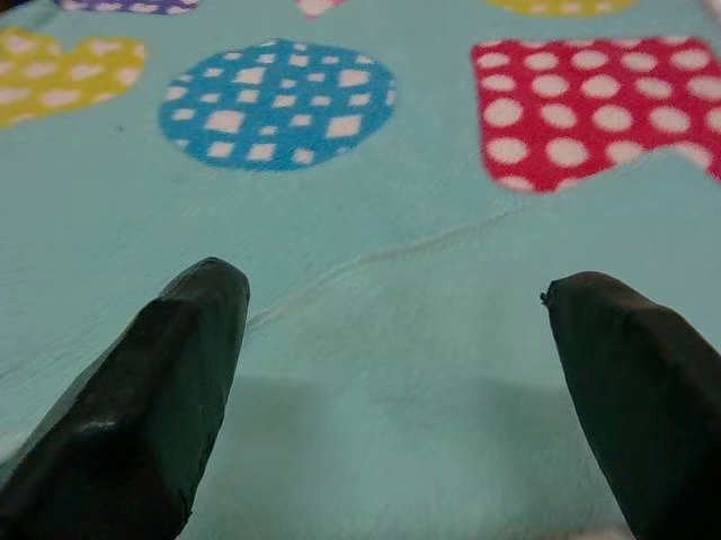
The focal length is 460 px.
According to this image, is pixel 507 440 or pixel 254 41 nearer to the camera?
pixel 507 440

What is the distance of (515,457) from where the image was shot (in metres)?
0.125

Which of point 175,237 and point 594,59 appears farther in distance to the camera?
point 594,59

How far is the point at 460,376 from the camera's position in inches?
5.53

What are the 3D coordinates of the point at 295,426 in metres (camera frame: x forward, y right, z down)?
(0.131, -0.019, 0.046)

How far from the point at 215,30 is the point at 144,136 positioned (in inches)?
4.89

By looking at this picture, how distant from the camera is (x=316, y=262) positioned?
173mm

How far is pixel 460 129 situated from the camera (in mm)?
229

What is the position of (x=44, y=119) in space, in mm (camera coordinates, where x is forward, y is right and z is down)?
(242, -171, -79)

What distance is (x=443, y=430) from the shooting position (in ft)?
0.424

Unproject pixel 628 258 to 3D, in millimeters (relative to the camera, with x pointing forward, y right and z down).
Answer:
(173, 101, -3)

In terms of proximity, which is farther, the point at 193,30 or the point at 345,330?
the point at 193,30

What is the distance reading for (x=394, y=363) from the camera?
14.4 cm

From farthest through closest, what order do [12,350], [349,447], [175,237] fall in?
[175,237] > [12,350] > [349,447]

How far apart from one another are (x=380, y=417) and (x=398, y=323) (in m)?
0.033

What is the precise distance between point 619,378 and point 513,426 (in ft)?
0.200

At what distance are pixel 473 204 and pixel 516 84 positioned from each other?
0.350 feet

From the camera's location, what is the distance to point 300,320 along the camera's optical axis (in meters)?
0.155

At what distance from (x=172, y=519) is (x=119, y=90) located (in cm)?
26.5

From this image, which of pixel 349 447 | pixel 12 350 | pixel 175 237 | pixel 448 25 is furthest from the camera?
pixel 448 25

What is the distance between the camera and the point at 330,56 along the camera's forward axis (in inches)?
11.11

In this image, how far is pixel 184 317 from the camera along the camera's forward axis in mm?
71

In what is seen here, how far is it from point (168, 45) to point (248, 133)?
122 mm
